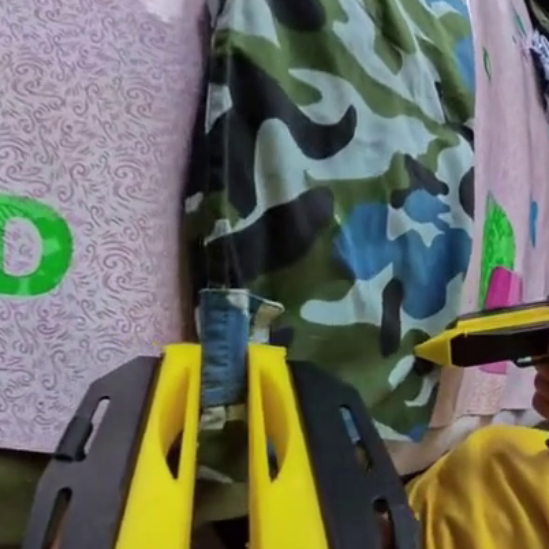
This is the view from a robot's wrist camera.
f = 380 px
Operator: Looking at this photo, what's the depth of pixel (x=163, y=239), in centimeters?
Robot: 15.6
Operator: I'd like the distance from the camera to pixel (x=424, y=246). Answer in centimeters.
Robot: 26.3
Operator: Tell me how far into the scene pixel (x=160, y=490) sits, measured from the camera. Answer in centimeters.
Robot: 6.6
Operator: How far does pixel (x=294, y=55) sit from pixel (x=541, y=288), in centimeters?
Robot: 57.5
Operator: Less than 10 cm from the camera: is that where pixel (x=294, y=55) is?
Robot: no
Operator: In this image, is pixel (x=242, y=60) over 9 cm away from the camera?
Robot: yes
